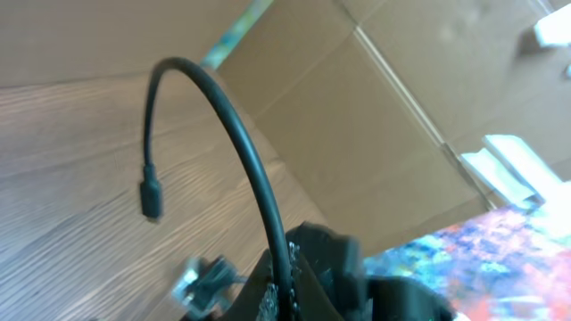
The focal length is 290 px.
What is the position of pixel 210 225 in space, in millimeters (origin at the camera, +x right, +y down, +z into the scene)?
(-172, 145, 653)

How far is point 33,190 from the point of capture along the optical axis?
45.4 centimetres

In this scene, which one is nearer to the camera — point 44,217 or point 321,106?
point 44,217

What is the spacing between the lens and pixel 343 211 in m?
0.95

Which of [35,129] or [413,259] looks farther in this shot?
[413,259]

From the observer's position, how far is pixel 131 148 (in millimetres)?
611

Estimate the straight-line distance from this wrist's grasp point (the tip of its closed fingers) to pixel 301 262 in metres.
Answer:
0.02

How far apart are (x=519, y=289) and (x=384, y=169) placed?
50.9 centimetres

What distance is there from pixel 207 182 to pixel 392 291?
1.756ft

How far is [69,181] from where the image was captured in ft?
1.62

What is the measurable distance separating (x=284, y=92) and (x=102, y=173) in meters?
0.54

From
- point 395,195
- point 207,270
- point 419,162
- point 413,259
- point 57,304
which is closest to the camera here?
point 207,270

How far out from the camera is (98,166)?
21.36 inches

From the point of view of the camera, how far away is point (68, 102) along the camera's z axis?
1.842 feet

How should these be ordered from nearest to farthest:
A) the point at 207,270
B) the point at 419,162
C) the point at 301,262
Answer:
the point at 301,262 → the point at 207,270 → the point at 419,162

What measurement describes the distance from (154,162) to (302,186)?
501mm

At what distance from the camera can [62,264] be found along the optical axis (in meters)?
0.43

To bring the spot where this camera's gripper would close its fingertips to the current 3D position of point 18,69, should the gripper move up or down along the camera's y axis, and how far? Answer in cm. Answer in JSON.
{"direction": "up", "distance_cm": 18.9}

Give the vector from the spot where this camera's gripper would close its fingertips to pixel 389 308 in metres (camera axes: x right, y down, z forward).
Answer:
(0.091, 0.095, 0.156)

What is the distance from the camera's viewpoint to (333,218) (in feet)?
3.22

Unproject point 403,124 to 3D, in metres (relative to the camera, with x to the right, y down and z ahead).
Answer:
(0.315, -0.098, 0.777)

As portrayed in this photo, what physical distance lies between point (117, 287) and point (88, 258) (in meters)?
0.07

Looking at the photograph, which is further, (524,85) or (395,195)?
(395,195)

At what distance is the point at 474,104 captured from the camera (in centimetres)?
69.3

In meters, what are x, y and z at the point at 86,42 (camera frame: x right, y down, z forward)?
(-0.373, -0.220, 0.533)

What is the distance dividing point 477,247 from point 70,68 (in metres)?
1.09

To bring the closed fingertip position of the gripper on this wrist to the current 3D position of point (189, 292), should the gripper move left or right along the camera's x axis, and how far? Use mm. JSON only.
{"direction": "left", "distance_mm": 77}
